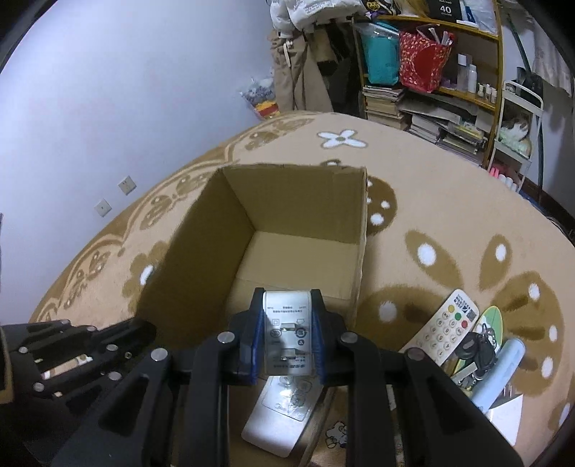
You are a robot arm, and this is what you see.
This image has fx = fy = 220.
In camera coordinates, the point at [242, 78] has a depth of 101.5 centimeters.
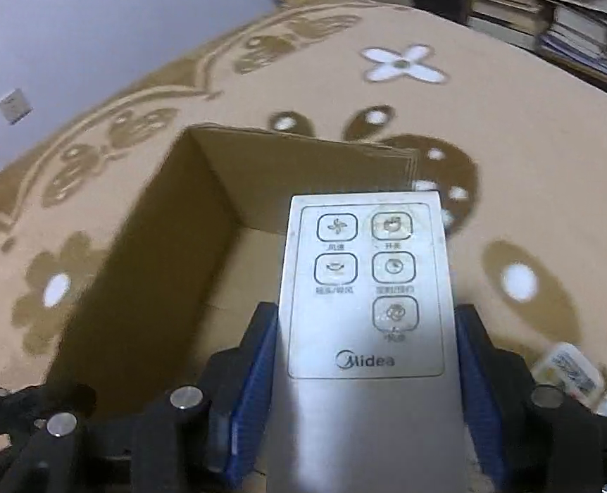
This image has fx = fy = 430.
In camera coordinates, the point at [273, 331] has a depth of 11.2 centimeters.
